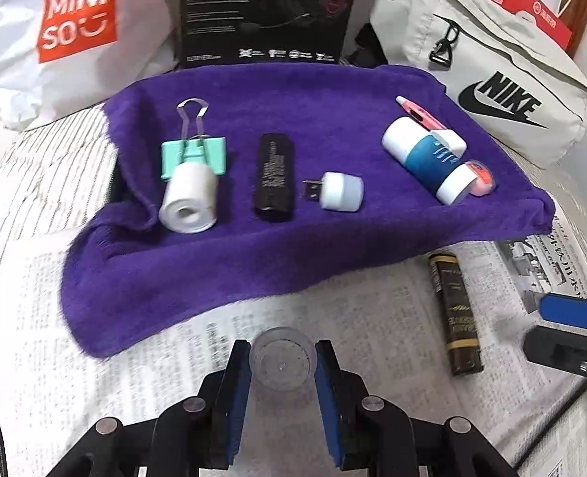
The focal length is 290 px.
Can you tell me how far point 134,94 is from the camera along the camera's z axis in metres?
0.201

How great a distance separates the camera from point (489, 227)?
180 millimetres

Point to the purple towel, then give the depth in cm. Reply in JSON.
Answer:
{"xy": [239, 258], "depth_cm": 12.6}

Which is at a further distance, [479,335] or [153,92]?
[153,92]

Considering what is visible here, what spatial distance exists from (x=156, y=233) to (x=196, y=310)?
4.8cm

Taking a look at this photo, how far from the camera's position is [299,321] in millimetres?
143

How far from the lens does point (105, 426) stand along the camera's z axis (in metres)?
0.056

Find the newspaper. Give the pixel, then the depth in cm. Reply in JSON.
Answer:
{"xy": [144, 349], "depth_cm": 12.2}

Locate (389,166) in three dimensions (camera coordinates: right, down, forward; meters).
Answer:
(0.077, -0.059, 0.222)

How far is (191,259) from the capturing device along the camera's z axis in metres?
0.118

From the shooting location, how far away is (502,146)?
0.326 metres

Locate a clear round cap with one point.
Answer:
(282, 365)

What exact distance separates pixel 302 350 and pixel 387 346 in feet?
0.169

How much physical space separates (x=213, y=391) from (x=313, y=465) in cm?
6.3

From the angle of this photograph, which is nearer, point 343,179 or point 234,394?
point 234,394

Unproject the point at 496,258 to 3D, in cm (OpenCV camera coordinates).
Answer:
(16.2, 1.0, 19.1)

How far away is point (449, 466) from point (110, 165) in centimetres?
26.7

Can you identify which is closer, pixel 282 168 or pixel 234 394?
pixel 234 394

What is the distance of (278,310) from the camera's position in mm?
146

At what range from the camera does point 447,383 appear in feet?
0.424
